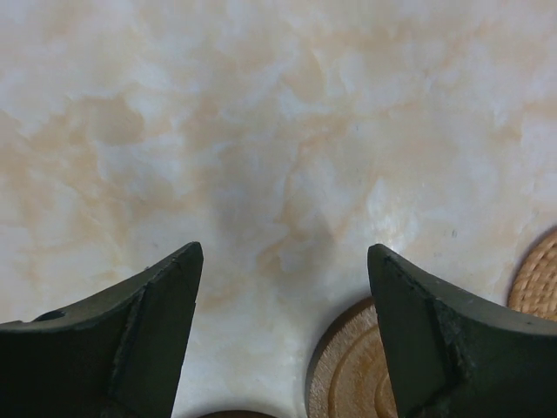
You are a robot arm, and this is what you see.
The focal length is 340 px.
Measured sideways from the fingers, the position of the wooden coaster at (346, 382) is 3.1 cm right.
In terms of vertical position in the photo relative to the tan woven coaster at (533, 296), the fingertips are further up.
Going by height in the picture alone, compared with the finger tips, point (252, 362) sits lower.
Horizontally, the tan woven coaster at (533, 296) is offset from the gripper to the right.
